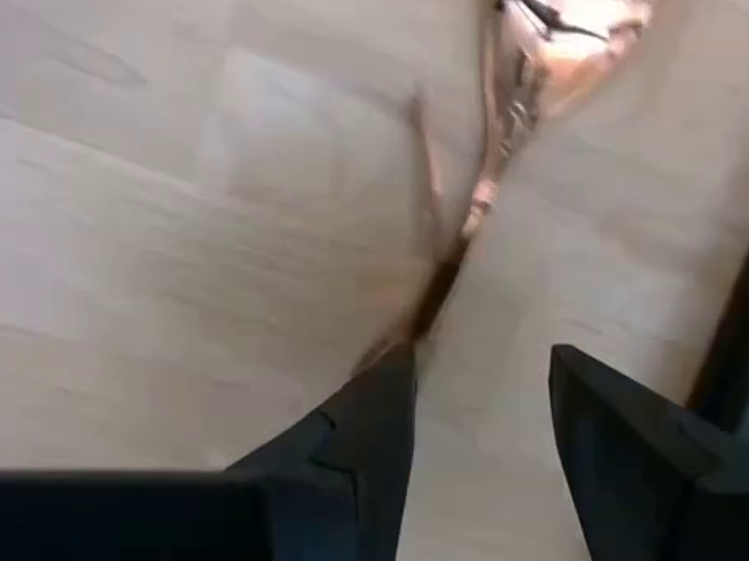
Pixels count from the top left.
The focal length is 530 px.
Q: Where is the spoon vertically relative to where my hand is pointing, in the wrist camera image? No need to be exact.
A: 0.07 m up
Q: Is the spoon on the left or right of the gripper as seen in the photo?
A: Right
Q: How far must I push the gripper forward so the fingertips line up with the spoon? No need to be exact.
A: 0.04 m
